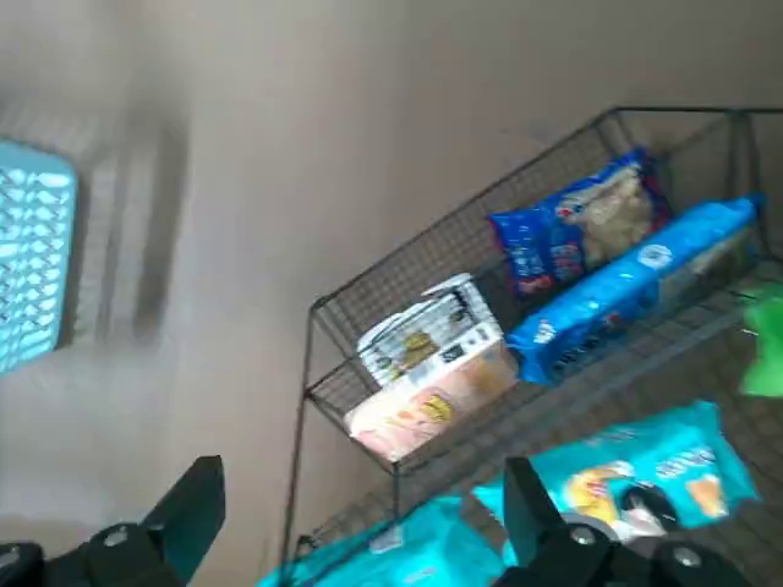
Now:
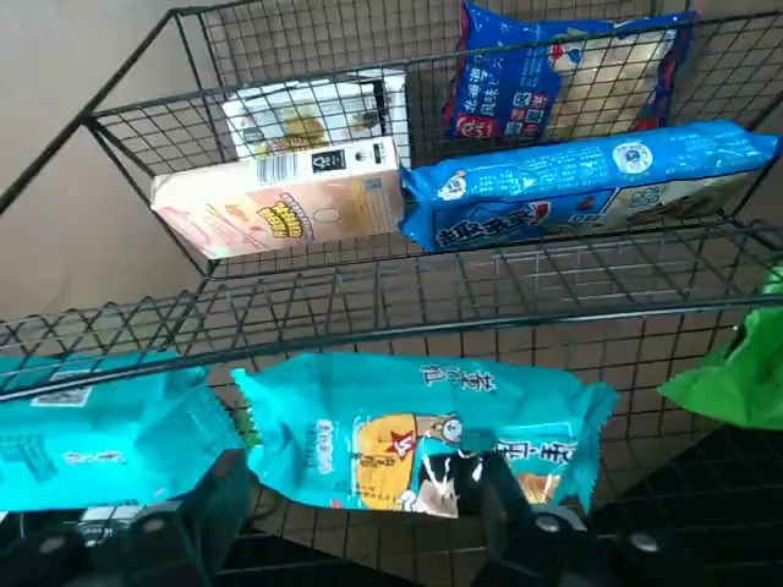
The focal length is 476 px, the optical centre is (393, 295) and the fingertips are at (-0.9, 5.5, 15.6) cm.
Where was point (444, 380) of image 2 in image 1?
[600, 443]
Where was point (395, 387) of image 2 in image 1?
[573, 460]
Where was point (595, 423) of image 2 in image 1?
[712, 427]
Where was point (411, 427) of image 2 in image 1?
[596, 476]
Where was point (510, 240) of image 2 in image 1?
[606, 348]
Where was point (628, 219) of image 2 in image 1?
[682, 295]
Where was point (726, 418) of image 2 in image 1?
out of view
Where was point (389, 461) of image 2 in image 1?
[595, 504]
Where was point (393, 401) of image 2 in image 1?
[576, 468]
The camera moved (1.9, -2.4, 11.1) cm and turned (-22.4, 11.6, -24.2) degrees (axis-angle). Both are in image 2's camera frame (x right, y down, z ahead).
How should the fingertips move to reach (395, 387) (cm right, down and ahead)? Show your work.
Match in image 1: (573, 460)
Lens distortion: small
Without the rotation = (573, 460) rotated by (22.4, -11.6, 24.2) degrees = (426, 303)
Disparity in y = 303 − 387 = -84 px
Pixels from centre = 303 − 295 = 8 px
Depth = (focal length × move down − pixels from centre × move ahead) ÷ disparity = (476 × (-2.4) − 8 × 11.1) ÷ (-84) = (-1142.4 − 88.8) ÷ (-84) = -1231.2 ÷ (-84) = 14.7 cm
Right of the camera = (x − centre x) × depth ÷ focal length = (395 − 393) × 14.7 ÷ 476 = 0.1 cm
Down from the camera = (y − centre y) × depth ÷ focal length = (387 − 295) × 14.7 ÷ 476 = 2.8 cm
Offset = (right, down, depth) − fingertips = (0.1, 2.8, 14.7) − (-0.9, 5.5, 15.6) = (1.0, -2.7, -0.9) cm
Between the fingers? no
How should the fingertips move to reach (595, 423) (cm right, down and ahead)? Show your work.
Match in image 1: (712, 427)
Lens distortion: small
Without the rotation = (712, 427) rotated by (22.4, -11.6, 24.2) degrees = (542, 321)
Disparity in y = 321 − 423 = -102 px
Pixels from centre = 321 − 295 = 26 px
Depth = (focal length × move down − pixels from centre × move ahead) ÷ disparity = (476 × (-2.4) − 26 × 11.1) ÷ (-102) = (-1142.4 − 288.6) ÷ (-102) = -1431 ÷ (-102) = 14.0 cm
Right of the camera = (x − centre x) × depth ÷ focal length = (595 − 393) × 14.0 ÷ 476 = 5.9 cm
Down from the camera = (y − centre y) × depth ÷ focal length = (423 − 295) × 14.0 ÷ 476 = 3.8 cm
Offset = (right, down, depth) − fingertips = (5.9, 3.8, 14.0) − (-0.9, 5.5, 15.6) = (6.8, -1.7, -1.6) cm
Between the fingers? no
